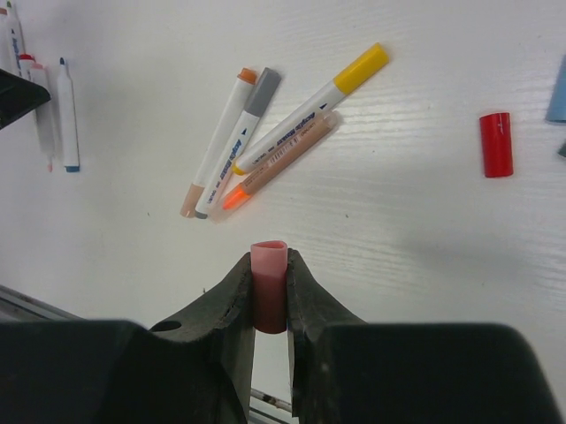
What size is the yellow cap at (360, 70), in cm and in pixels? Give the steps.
Real size ≈ 3.0 cm
Endpoints: (339, 88), (384, 51)
Size in pixels = √((384 − 339)² + (88 − 51)²) = 58 px
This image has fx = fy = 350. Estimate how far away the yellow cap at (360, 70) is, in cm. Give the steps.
Distance = focal length × real size / size in pixels = 350 × 3.0 / 58 = 18.1 cm
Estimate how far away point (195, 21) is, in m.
0.256
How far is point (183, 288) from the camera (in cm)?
30.5
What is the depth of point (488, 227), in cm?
17.9
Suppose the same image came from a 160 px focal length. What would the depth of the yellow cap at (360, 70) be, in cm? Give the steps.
Distance = focal length × real size / size in pixels = 160 × 3.0 / 58 = 8.3 cm
